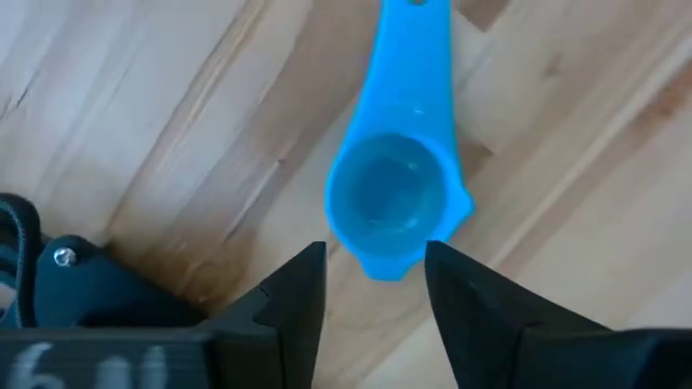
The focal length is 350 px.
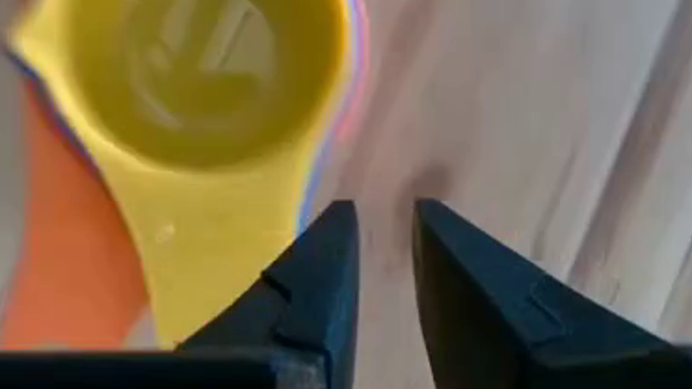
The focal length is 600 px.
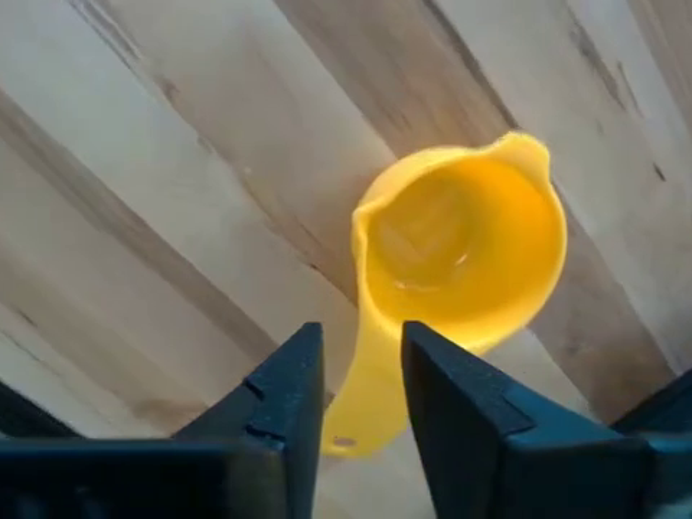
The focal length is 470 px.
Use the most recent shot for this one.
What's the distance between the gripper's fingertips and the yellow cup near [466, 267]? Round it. 10 cm.
